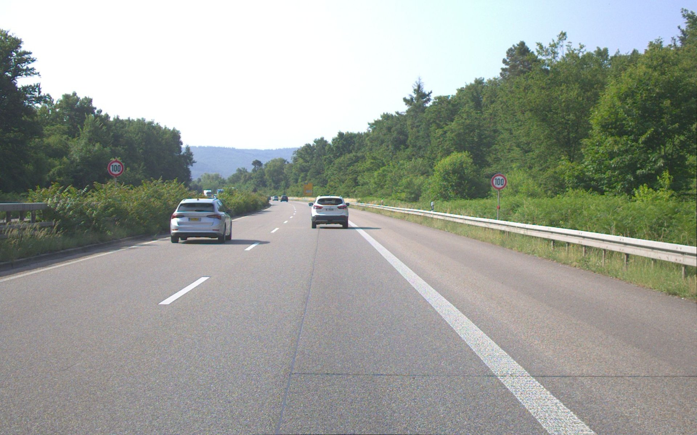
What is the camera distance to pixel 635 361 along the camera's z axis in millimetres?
11794

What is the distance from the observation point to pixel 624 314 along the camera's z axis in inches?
649

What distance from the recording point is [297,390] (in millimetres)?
9881

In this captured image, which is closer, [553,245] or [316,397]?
[316,397]

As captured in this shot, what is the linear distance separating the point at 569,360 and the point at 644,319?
436cm

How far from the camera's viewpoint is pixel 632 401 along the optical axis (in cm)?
955

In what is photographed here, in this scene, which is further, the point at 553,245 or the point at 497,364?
the point at 553,245

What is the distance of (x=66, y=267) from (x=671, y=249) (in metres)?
12.5

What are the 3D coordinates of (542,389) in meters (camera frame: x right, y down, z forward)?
(1.59, 1.42, 10.04)

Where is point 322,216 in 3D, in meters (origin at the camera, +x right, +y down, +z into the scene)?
(-1.10, 0.18, 58.87)

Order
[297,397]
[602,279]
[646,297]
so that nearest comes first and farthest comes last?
[297,397] < [646,297] < [602,279]

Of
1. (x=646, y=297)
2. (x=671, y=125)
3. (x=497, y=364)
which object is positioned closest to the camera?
(x=497, y=364)

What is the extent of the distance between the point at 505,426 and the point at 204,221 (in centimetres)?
3049

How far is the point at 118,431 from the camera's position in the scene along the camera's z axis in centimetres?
803

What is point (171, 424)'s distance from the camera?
8388mm

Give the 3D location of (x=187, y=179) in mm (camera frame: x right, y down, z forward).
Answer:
(-8553, -1778, 67004)

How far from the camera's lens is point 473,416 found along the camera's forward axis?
28.9 feet

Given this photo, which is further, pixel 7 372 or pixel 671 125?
pixel 671 125

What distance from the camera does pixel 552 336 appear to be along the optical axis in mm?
13837

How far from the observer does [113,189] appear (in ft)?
144

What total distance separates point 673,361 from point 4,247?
18635 millimetres

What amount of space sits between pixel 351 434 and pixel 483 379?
2.81 m

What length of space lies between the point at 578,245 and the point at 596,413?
21.5m
